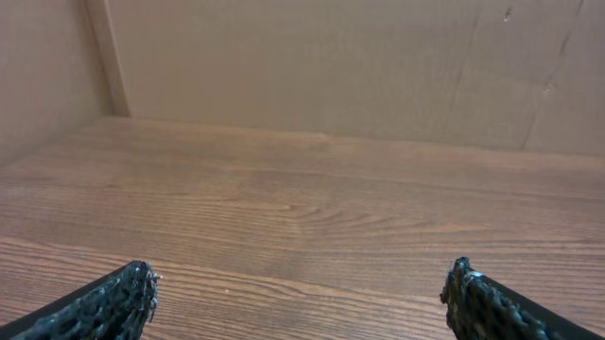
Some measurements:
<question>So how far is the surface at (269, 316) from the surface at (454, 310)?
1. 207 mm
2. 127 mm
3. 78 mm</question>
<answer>1</answer>
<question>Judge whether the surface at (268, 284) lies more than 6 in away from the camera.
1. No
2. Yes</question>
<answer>2</answer>
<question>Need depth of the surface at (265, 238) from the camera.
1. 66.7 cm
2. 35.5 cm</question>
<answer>2</answer>
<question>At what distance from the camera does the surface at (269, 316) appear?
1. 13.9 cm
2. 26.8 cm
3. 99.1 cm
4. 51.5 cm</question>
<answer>2</answer>
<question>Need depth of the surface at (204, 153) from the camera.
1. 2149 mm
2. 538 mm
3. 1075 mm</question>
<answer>2</answer>
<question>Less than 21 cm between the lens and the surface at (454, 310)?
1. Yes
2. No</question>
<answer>1</answer>
